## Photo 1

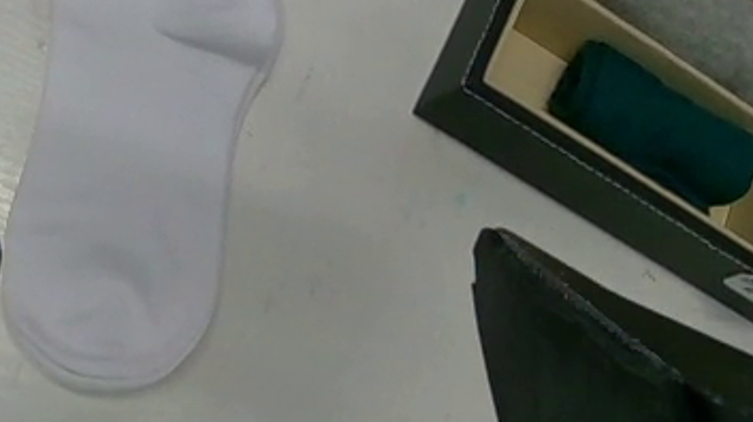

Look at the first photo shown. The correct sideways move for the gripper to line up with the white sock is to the left.
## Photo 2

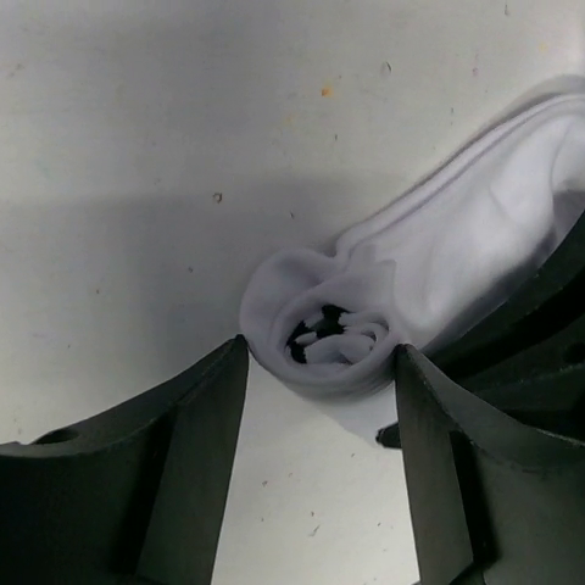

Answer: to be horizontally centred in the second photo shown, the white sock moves left.
